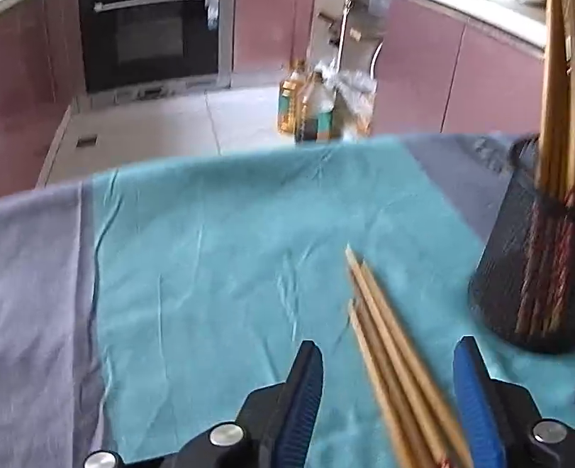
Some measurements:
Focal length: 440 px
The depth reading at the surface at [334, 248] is 28.1 centimetres.
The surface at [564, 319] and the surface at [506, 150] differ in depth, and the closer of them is the surface at [564, 319].
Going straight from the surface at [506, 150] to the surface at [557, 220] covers 23.2 centimetres.
